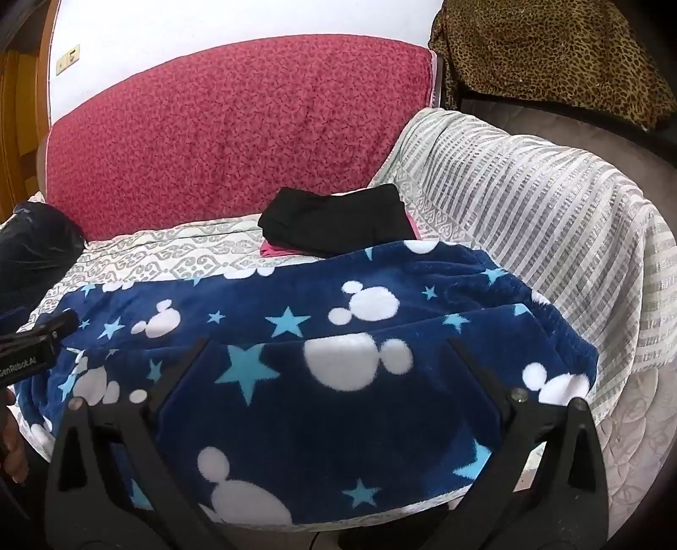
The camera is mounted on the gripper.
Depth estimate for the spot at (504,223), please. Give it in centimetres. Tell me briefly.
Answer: The estimated depth of the spot at (504,223) from the camera is 31.6cm.
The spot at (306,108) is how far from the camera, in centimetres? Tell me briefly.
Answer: From where the picture was taken, the spot at (306,108) is about 45.8cm away.
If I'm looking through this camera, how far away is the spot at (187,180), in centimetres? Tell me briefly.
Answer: The spot at (187,180) lies at roughly 50.1cm from the camera.
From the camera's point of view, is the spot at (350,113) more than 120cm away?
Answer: No.
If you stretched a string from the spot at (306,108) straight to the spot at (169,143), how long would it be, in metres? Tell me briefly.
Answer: Between the spot at (306,108) and the spot at (169,143), the distance is 0.325m.
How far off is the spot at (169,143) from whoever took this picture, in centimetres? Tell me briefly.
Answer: The spot at (169,143) lies at roughly 45.2cm from the camera.
